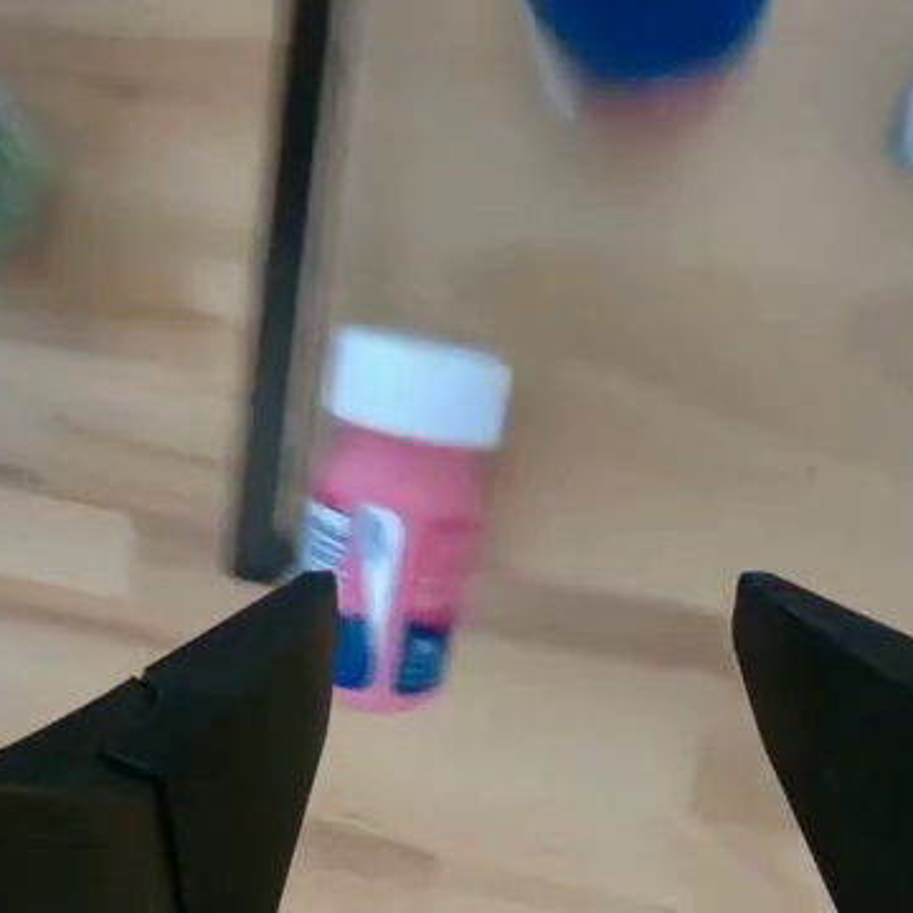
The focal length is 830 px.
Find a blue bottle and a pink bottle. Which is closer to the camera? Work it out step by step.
Blue bottle: pixel (650, 39), depth: about 11.8 cm
Pink bottle: pixel (394, 518), depth: about 16.7 cm
Depths: 11.8 < 16.7
Answer: blue bottle
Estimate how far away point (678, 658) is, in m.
0.351
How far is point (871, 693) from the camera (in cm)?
7.7
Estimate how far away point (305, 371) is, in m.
0.174
